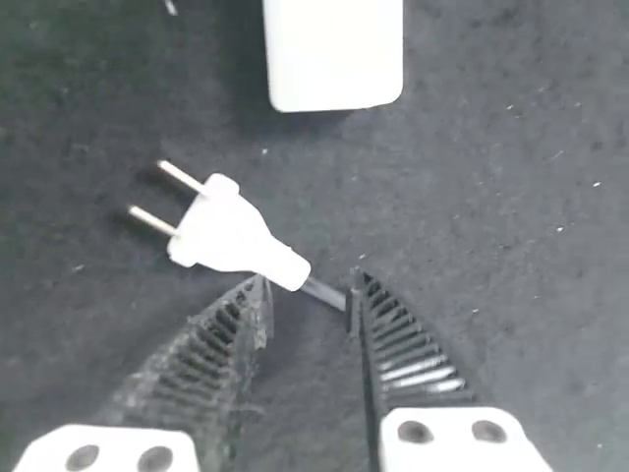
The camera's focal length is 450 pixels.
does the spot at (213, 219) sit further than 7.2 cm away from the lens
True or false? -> true
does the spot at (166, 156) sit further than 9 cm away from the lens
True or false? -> true
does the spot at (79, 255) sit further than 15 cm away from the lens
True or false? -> false
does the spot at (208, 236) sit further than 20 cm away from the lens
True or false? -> false
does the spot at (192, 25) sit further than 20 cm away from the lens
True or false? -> false
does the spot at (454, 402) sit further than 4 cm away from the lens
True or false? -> true
